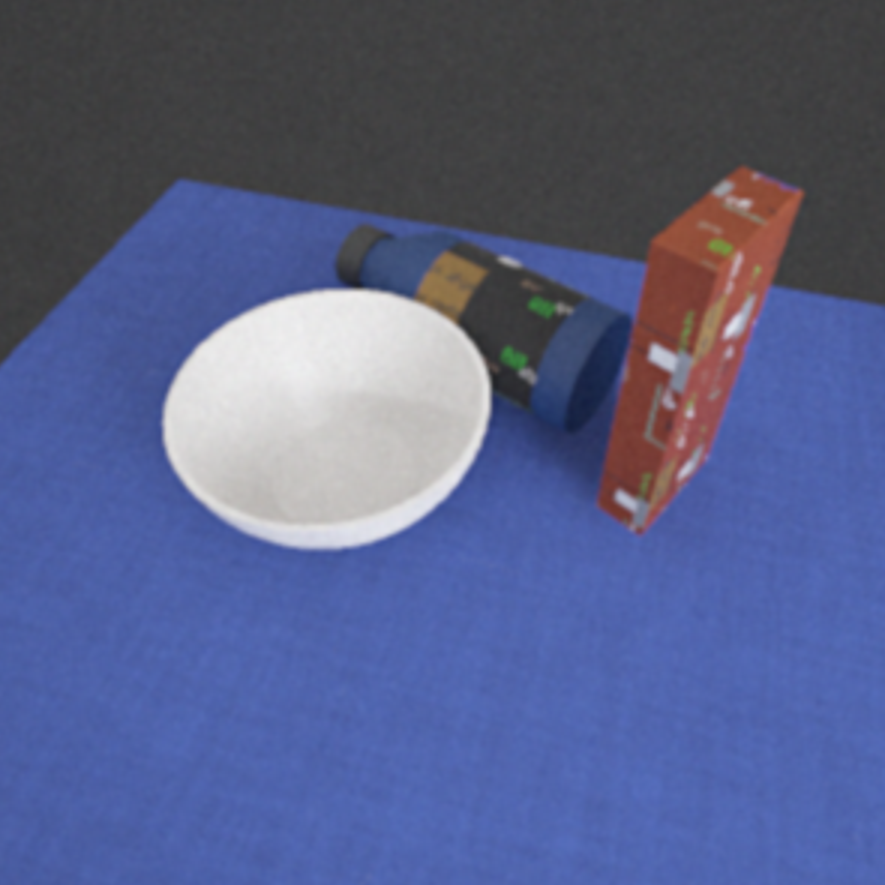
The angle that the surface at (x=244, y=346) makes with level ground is 72°.
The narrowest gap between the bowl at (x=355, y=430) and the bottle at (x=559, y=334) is 0.5 centimetres.
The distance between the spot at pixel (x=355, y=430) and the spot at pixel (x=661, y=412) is 13.2 centimetres.
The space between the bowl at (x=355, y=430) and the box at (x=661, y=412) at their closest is 4.2 centimetres.
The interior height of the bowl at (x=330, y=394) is 4.5 centimetres.
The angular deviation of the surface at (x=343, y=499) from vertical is 90°.
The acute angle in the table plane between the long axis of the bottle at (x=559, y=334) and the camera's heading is 51°.
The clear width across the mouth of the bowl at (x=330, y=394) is 10.6 centimetres.
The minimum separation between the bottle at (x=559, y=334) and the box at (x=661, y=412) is 2.5 centimetres.
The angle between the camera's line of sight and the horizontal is 51°.
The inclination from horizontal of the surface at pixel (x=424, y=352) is 65°.
